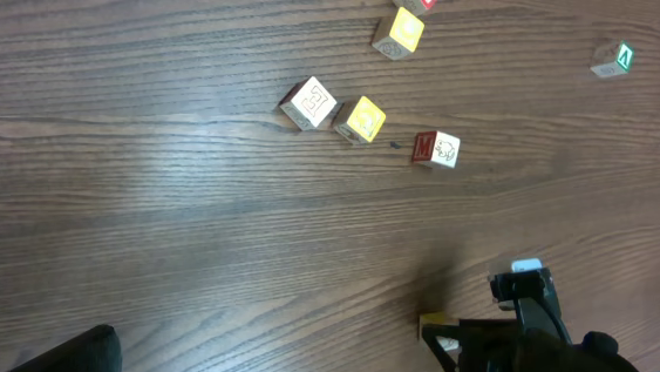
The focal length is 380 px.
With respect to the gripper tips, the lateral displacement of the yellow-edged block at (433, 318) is 13.1cm to the right.
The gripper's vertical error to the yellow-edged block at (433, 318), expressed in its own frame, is 21.2cm down.
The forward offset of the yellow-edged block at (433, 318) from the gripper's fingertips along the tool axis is 24.9cm.
